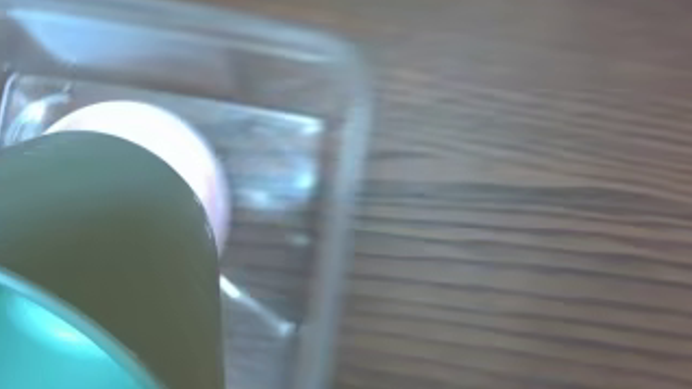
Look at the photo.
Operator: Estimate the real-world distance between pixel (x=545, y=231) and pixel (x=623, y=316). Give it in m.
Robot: 0.048
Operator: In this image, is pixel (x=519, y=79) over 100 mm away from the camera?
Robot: Yes
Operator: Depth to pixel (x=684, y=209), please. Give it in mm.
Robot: 332
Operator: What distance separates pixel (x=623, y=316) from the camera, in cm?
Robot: 32.8
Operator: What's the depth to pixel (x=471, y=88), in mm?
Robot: 332
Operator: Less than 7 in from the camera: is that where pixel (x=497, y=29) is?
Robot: No
